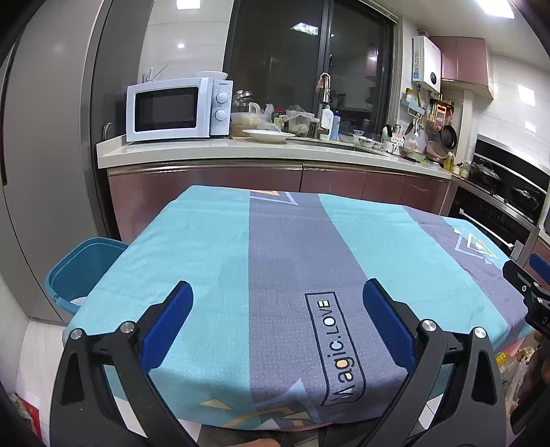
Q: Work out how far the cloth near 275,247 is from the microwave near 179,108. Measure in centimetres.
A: 70.9 centimeters
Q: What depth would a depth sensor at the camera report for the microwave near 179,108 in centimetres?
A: 68.1 centimeters
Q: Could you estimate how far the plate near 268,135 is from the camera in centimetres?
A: 79.8 centimeters
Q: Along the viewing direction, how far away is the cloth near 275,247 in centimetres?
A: 33.0 centimeters
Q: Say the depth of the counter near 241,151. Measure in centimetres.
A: 68.2 centimeters
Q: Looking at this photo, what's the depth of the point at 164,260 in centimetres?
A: 26.9 centimeters
